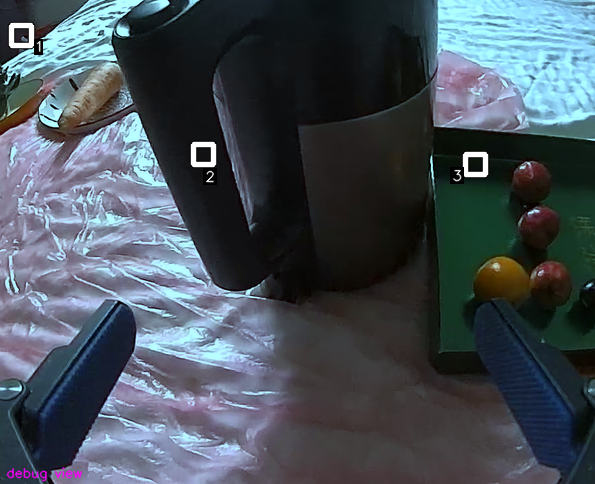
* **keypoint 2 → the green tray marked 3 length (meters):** 0.294
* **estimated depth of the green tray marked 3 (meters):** 0.351
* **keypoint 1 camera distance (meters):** 1.608
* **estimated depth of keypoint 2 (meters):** 0.141
